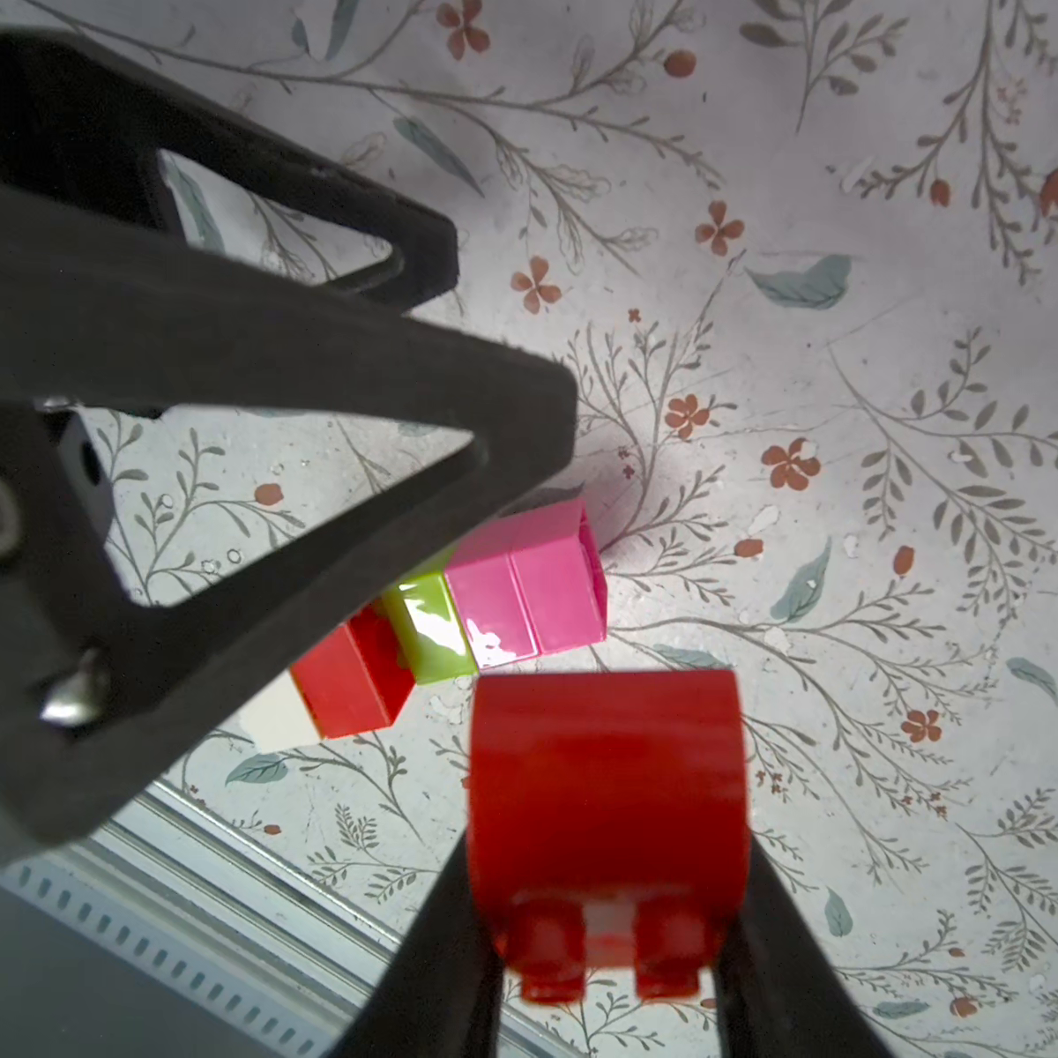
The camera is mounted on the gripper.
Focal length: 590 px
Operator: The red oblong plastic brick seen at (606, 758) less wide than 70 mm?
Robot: Yes.
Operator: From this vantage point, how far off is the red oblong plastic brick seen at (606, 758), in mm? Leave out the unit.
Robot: 70
